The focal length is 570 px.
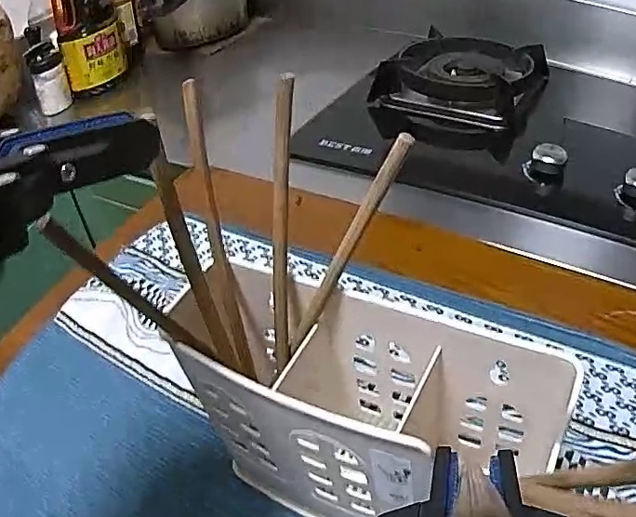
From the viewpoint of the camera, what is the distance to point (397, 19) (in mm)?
985

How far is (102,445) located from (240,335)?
0.598 feet

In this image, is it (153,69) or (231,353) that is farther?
(153,69)

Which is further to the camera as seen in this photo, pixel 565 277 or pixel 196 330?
pixel 565 277

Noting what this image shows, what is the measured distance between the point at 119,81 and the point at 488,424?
0.957 m

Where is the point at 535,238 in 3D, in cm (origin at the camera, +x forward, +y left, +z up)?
(53.8, -21.3, 2.2)

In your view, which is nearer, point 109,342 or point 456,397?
point 456,397

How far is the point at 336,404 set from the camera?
0.324 m

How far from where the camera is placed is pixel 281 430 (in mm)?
259

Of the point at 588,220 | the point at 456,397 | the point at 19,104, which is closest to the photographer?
the point at 456,397

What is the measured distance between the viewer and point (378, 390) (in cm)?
30.5

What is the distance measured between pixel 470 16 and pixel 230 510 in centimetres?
86.6

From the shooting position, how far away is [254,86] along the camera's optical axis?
2.885 feet

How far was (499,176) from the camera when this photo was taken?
0.622 m

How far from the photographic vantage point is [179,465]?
37.2 cm

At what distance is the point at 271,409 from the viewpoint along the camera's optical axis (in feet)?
0.811

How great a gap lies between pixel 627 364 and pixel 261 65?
772 mm

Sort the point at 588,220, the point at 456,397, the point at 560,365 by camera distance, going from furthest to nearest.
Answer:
the point at 588,220
the point at 456,397
the point at 560,365

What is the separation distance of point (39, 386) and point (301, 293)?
0.962ft

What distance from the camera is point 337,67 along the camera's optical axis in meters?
0.898

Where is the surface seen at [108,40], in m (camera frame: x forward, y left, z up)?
(0.928, 0.392, 0.387)

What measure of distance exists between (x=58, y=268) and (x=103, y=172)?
0.886 meters

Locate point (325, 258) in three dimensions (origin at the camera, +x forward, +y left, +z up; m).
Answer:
(0.519, -0.007, 0.000)
